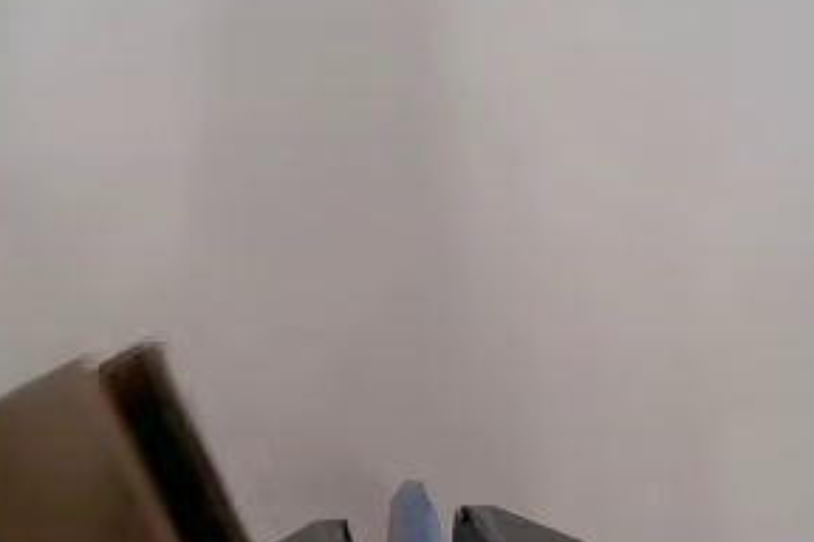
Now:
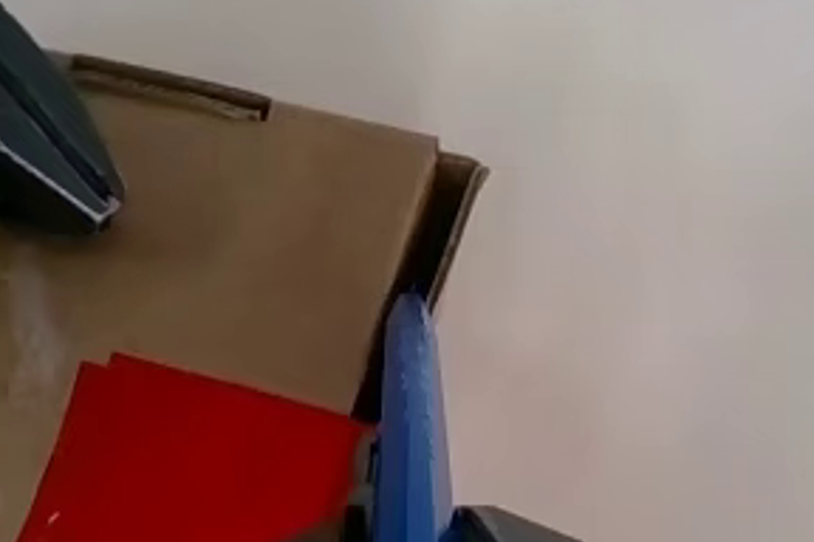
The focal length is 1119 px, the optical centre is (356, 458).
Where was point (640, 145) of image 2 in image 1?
[799, 385]
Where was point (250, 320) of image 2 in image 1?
out of view
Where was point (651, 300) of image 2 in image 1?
out of view
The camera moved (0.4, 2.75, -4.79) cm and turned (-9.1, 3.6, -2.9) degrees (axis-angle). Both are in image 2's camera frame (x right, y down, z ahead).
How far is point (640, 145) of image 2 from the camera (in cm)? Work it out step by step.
Match in image 1: (799, 385)
Lens distortion: small
Without the rotation = (799, 385) rotated by (9.1, -3.6, 2.9) degrees = (736, 228)
Shift in x = 736 - 640 = 96 px
Pixels from centre = 736 - 356 = 380 px
Depth = (focal length × move right - pixels from centre × move ahead) / shift = (1119 × 0.4 - 380 × (-4.79)) / 96 = (447.6 - (-1820.2)) / 96 = 2267.8 / 96 = 23.6 cm
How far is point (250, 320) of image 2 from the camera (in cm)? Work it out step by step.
Match in image 1: out of view, so can't triangulate
Depth ≈ 14.6 cm
